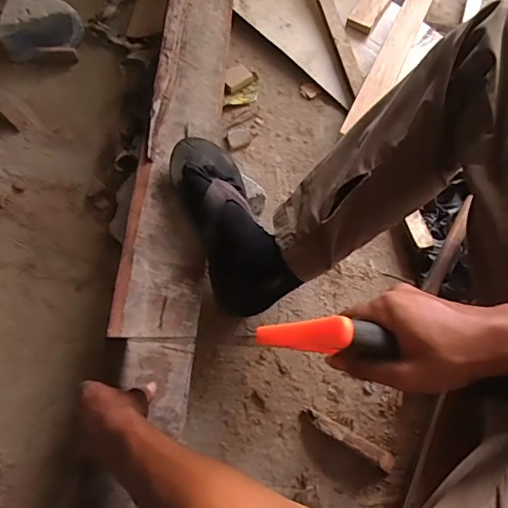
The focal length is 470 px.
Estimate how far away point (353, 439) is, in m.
0.655
